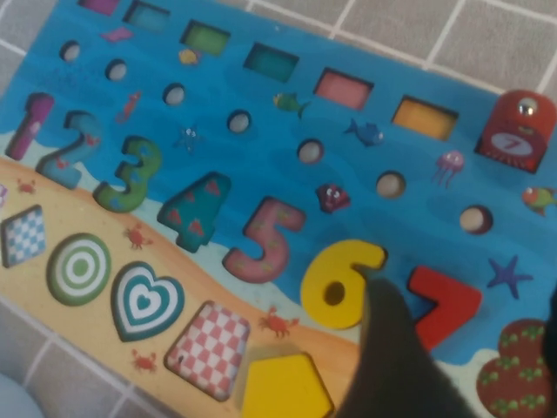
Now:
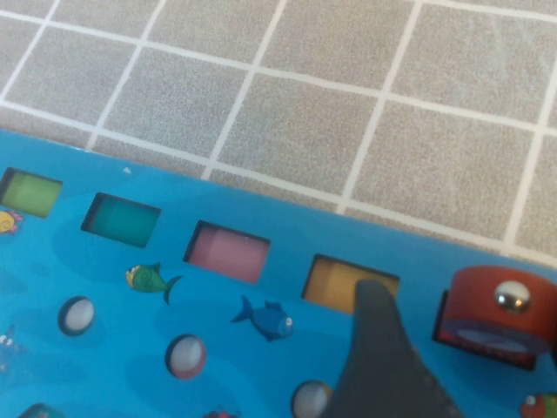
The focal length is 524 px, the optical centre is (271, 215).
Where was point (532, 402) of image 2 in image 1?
[530, 192]
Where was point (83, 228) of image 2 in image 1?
[244, 65]
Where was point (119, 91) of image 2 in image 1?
out of view
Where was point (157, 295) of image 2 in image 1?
[293, 113]
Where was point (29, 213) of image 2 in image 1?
[205, 53]
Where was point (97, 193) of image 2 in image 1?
[255, 43]
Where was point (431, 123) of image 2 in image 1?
[497, 15]
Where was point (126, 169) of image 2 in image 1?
[276, 27]
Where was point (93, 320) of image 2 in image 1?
[250, 125]
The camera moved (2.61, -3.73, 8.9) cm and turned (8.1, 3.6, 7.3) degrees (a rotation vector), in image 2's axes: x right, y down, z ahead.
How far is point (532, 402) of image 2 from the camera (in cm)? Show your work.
Same point in image 1: (530, 192)
Lens distortion: small
Without the rotation = (530, 192) rotated by (-8.1, -3.6, -7.3) degrees = (490, 236)
Shift in y = 236 - 402 = -166 px
Pixels from centre = 236 - 215 = 21 px
Depth = (focal length * move down - pixels from centre * move ahead) / shift = (524 * (-3.73) - 21 * 8.9) / (-166) = (-1954.52 - 186.9) / (-166) = -2141.42 / (-166) = 12.9 cm
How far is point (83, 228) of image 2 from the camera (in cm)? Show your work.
Same point in image 1: (244, 65)
Lens distortion: small
Without the rotation = (244, 65) rotated by (-8.1, -3.6, -7.3) degrees = (198, 148)
Shift in x = 198 - 83 = 115 px
Pixels from centre = 198 - 271 = -73 px
Depth = (focal length * move right - pixels from centre * move ahead) / shift = (524 * 2.61 - (-73) * 8.9) / 115 = (1367.64 - (-649.7)) / 115 = 2017.34 / 115 = 17.5 cm
